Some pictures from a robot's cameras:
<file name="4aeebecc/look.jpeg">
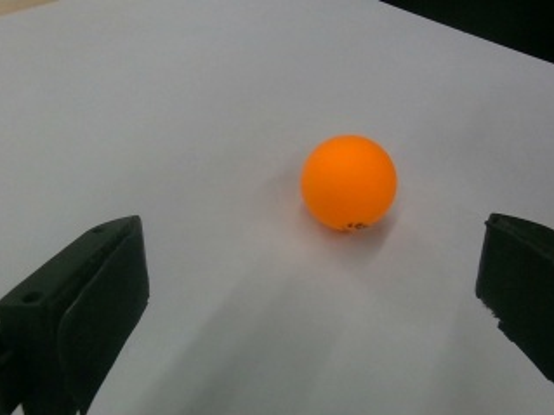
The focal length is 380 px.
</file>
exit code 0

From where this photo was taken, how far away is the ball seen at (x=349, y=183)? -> Around 5.6 in.
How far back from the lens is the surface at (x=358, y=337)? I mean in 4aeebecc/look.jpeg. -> Around 5.4 in.
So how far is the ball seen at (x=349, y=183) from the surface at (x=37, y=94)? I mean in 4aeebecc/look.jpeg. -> Around 7.0 in.
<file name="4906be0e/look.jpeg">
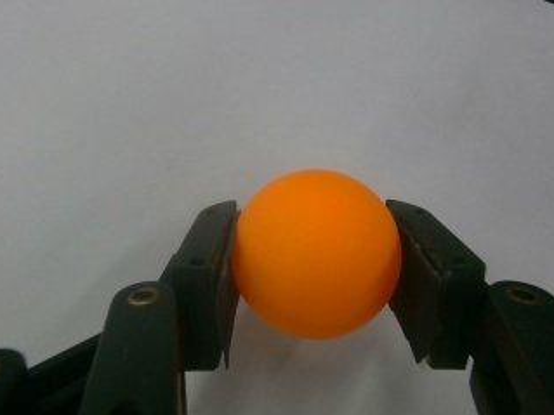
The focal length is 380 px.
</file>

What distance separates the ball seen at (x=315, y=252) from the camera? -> Around 2.5 in.
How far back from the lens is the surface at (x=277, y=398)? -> Around 4.2 in.
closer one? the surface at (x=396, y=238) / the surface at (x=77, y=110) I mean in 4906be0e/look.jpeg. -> The surface at (x=396, y=238).
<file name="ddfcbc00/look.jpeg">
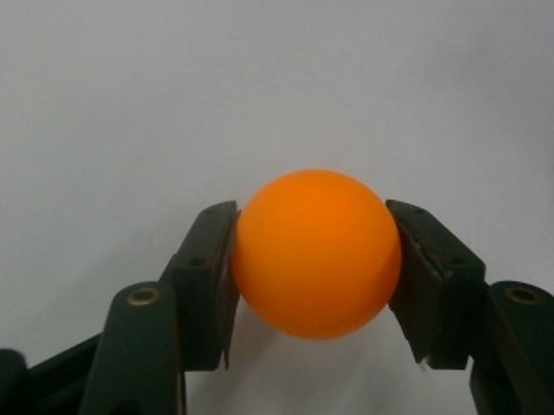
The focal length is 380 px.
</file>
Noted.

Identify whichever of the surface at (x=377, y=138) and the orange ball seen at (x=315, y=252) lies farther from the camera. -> The surface at (x=377, y=138).
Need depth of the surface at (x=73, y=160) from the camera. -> Around 5.5 in.
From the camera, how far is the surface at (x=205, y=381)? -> Around 4.4 in.
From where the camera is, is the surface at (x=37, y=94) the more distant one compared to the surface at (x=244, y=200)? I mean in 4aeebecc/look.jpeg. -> Yes.
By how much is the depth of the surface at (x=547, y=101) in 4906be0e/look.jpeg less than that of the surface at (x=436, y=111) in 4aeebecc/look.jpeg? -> 1.5 in.
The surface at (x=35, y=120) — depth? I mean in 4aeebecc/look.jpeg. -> Around 7.5 in.
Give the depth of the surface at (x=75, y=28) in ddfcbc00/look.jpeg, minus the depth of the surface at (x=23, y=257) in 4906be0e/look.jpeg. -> 2.3 in.
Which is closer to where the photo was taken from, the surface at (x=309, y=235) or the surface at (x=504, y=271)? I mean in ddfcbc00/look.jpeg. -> The surface at (x=309, y=235).
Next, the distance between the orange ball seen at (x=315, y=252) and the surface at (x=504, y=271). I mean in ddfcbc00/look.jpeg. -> Around 4.9 in.
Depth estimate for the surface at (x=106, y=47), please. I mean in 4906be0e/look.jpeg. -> Around 6.9 in.
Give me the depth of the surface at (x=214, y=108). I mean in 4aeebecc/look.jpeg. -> Around 8.4 in.
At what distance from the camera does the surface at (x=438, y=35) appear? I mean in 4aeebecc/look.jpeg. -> Around 12.2 in.
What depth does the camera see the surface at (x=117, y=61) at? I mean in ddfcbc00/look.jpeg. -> Around 6.7 in.
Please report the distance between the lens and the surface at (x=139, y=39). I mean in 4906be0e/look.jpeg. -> Around 7.2 in.
